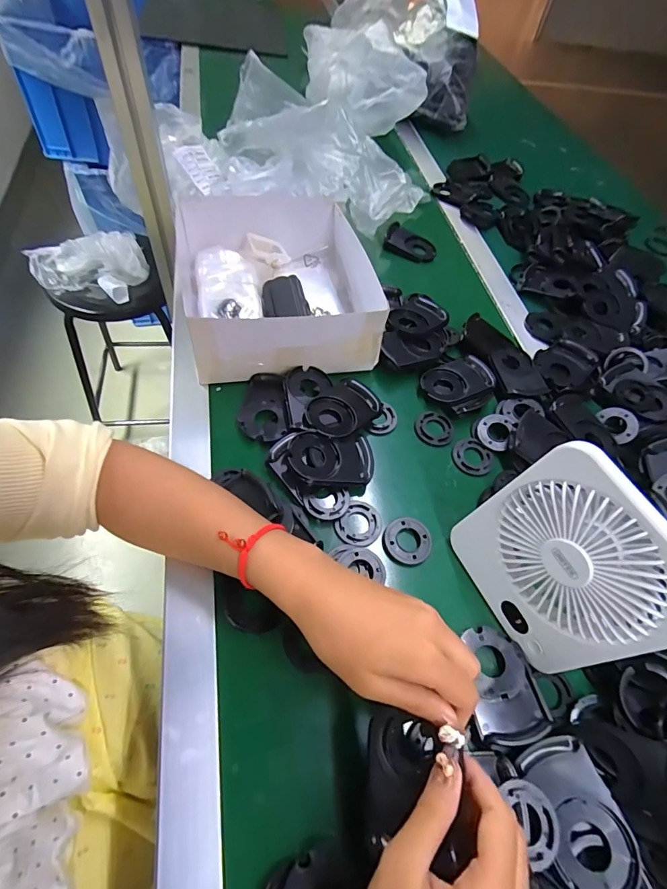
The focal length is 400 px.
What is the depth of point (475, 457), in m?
0.433
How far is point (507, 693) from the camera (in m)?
0.307
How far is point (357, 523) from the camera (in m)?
0.376
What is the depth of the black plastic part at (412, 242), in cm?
63.4
